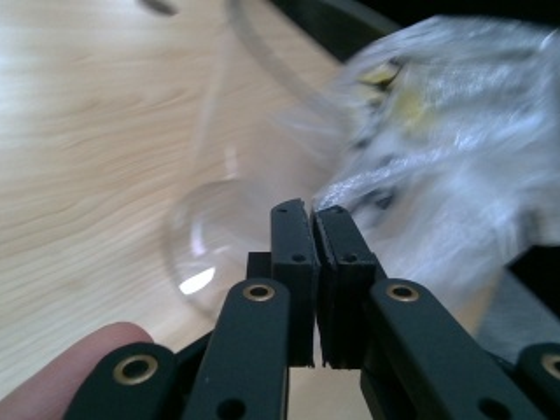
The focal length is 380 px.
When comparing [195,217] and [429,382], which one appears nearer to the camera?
[429,382]

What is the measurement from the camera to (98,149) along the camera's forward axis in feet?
0.924

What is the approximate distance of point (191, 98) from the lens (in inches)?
14.87

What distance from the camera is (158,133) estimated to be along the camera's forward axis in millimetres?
323

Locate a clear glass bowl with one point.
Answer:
[209,217]

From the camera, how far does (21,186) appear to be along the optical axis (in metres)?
0.235

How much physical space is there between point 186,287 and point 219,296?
2.3 cm

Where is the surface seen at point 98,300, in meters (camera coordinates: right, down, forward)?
(-0.102, 0.051, 0.212)

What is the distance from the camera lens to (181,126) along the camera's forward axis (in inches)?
13.46

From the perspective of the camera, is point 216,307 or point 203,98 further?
point 203,98

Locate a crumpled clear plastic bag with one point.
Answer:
(499, 132)

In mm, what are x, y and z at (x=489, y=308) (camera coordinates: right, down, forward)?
(209, 99, 381)

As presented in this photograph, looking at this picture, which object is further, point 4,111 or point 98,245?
point 4,111

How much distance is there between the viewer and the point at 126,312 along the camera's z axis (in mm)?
215

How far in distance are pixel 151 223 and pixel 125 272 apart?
43 millimetres

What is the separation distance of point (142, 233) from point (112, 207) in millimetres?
28

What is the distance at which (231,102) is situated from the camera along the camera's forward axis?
408 millimetres

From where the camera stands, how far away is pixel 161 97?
35.9 centimetres

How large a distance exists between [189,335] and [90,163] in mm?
144
